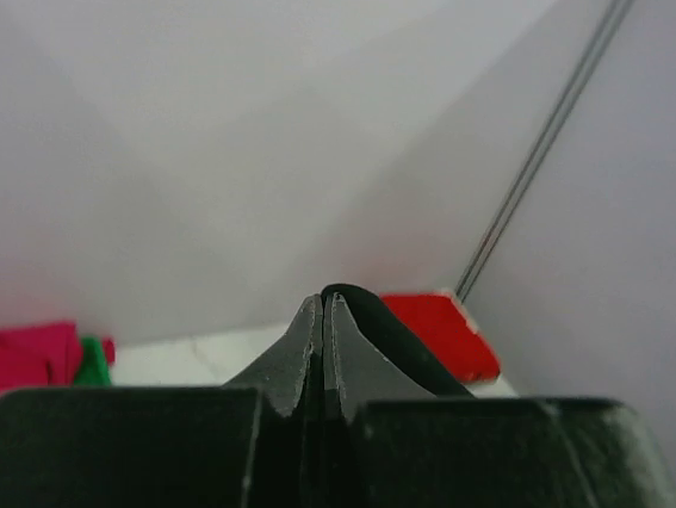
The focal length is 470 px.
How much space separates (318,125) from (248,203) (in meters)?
0.166

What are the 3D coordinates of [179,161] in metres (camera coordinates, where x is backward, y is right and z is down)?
(-0.648, -0.223, -0.130)

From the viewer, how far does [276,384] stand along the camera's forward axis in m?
0.079

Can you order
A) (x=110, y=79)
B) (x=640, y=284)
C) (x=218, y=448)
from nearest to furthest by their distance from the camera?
(x=218, y=448), (x=110, y=79), (x=640, y=284)

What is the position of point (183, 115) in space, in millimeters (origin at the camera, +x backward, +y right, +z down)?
(-607, -204, -183)

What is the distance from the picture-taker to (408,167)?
85.1 centimetres

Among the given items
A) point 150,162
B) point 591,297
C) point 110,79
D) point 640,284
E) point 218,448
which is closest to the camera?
point 218,448

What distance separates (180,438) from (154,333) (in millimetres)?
880

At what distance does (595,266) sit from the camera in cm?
90.8

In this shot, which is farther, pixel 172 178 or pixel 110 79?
pixel 172 178

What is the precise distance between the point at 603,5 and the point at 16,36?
88.3 cm

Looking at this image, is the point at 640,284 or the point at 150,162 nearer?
the point at 150,162

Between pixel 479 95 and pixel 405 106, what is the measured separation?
15.1 cm

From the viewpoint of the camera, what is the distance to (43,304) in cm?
70.5

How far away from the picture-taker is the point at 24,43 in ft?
1.574

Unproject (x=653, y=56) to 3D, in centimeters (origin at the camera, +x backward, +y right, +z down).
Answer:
(-79.4, 53.8, -33.7)

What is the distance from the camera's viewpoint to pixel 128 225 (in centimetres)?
67.9

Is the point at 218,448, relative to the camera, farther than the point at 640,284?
No

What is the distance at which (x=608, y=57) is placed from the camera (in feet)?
2.813

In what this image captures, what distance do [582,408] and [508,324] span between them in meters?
1.139

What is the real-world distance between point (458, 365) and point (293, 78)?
1.923ft

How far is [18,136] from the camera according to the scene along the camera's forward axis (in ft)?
1.756

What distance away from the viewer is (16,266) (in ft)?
2.108
